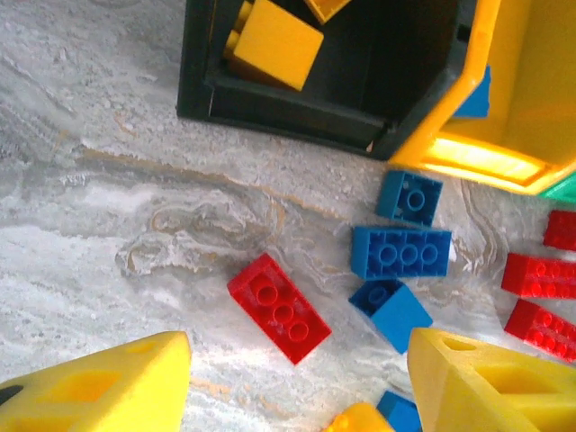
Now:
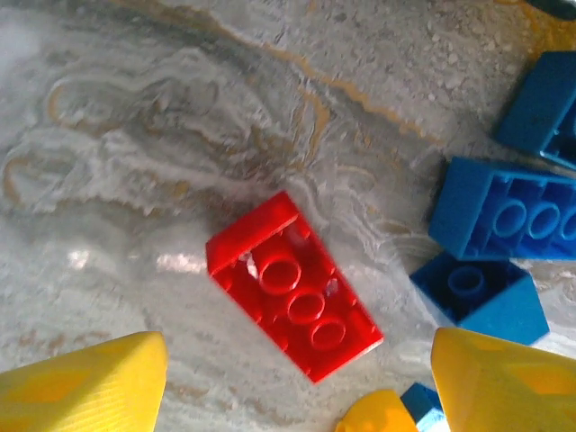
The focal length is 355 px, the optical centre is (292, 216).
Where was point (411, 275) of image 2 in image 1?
[349, 299]
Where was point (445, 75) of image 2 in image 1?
[342, 186]
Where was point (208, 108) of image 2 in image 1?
[224, 215]
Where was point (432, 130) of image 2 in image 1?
[341, 213]
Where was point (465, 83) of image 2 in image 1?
[353, 188]
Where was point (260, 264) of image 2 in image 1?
[255, 290]
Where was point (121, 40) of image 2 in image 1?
[185, 190]
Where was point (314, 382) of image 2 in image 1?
[294, 364]
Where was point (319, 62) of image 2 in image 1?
[276, 188]
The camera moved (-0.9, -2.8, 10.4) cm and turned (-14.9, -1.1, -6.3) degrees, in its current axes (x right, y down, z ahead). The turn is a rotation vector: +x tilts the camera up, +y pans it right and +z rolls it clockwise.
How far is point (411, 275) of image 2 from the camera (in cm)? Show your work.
Match in image 1: (349, 299)
Lens distortion: small
With the camera's turn undone = (349, 299) rotated by (14.9, 1.1, 6.3) degrees = (350, 211)
Disparity in y = 211 - 275 = -64 px
Pixels from centre = 211 - 216 = -5 px
Depth = (focal length · move down - pixels from centre · move ahead) / disparity = (355 · (-2.8) - (-5) · 10.4) / (-64) = (-994 - (-52)) / (-64) = -942 / (-64) = 14.7 cm
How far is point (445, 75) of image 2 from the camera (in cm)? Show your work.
Match in image 1: (342, 186)
Lens distortion: small
With the camera's turn undone = (342, 186) rotated by (14.9, 1.1, 6.3) degrees = (360, 95)
Disparity in x = 360 - 445 = -85 px
Pixels from centre = 360 - 292 = 68 px
Depth = (focal length · move right - pixels from centre · move ahead) / disparity = (355 · (-0.9) - 68 · 10.4) / (-85) = (-319.5 - 707.2) / (-85) = -1026.7 / (-85) = 12.1 cm
